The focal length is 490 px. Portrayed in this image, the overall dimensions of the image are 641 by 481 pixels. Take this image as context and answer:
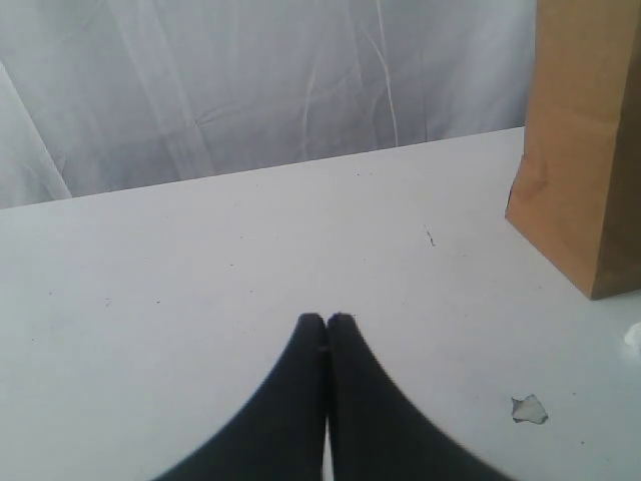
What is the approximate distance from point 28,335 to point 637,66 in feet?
1.626

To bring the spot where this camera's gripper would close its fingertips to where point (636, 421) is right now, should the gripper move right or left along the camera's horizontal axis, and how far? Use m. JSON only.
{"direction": "right", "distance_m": 0.168}

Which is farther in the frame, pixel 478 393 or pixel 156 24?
pixel 156 24

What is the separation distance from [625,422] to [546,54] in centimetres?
23.4

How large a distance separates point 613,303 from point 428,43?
44.7 centimetres

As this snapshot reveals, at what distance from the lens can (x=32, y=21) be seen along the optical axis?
0.681m

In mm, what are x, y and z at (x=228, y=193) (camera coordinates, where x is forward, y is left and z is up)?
(671, 122, 33)

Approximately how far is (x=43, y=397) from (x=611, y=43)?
438 millimetres

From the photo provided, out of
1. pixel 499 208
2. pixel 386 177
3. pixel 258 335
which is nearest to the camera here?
pixel 258 335

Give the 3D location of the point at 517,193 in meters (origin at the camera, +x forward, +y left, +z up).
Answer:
(0.435, -0.174, 0.021)

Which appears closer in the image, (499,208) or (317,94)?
(499,208)

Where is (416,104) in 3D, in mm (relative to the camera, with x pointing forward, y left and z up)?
(726, -143, 167)

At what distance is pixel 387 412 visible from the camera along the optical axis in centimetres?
7.6

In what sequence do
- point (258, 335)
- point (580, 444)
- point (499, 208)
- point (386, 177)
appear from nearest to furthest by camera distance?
1. point (580, 444)
2. point (258, 335)
3. point (499, 208)
4. point (386, 177)

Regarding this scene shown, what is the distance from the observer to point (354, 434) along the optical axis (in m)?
0.071

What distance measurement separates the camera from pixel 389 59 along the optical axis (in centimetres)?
69.3

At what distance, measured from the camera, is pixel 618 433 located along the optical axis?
0.858ft

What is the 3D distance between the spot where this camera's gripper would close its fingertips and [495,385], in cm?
22.3

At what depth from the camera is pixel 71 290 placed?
49.9cm

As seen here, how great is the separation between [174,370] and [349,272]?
166mm

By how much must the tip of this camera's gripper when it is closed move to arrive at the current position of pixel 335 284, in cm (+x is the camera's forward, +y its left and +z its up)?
(31.0, -1.3, -2.6)

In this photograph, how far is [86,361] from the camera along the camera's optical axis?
0.392m

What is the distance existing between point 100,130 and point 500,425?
0.699 meters

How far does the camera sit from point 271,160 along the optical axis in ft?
2.574

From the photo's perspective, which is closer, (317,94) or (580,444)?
(580,444)

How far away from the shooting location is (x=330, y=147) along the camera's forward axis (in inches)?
30.27

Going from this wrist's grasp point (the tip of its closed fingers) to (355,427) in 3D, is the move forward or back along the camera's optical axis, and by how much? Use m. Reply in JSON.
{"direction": "back", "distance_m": 0.047}
